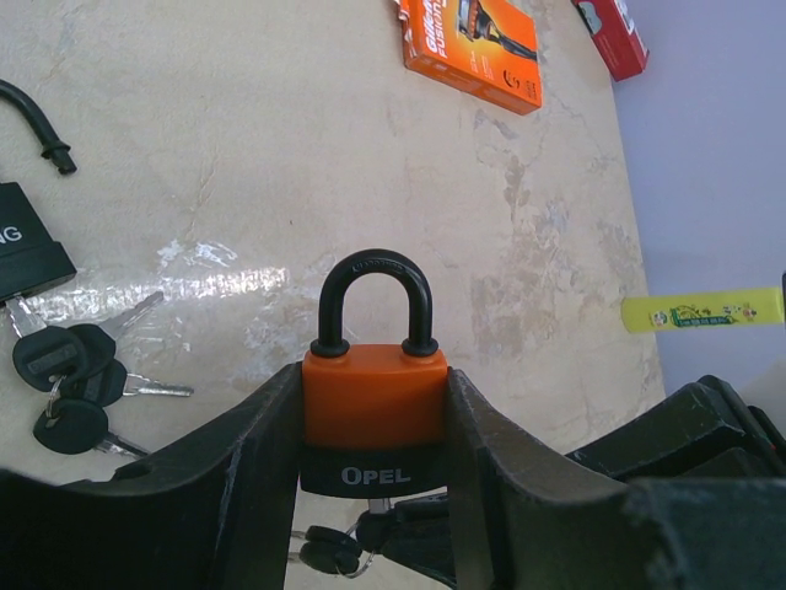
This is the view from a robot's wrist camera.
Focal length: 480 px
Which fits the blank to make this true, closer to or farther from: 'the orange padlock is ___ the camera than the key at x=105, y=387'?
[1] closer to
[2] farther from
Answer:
1
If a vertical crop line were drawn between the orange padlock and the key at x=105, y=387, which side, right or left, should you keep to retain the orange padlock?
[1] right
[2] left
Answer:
1
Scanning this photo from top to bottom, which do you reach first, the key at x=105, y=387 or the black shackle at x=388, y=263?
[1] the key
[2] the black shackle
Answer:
2
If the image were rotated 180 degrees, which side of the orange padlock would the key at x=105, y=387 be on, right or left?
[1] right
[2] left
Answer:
1
